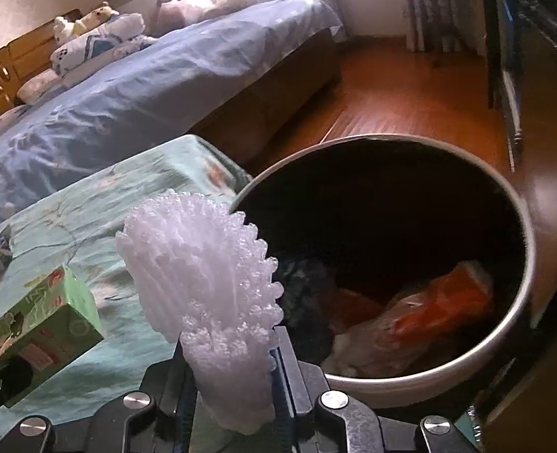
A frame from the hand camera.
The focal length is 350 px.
**Question:** Compute the depth of the point at (158, 115) in camera coordinates.
**Answer:** around 818 mm

**Question:** From where the camera stands, is the point at (81, 318) or the point at (404, 185) closer?
**Answer:** the point at (81, 318)

**Question:** Tell me how far into the scene the point at (454, 0) sits, measured from the camera.
**Answer:** around 1616 mm

**Question:** What is the Euclidean distance between the point at (81, 318) and the point at (454, 0)?
**Answer:** around 2407 mm

**Question:** Of the two, the point at (272, 100) and the point at (368, 171), which is closest to the camera?
**Answer:** the point at (368, 171)

**Question:** Estimate the camera's range to the point at (420, 94).
**Answer:** around 1492 mm

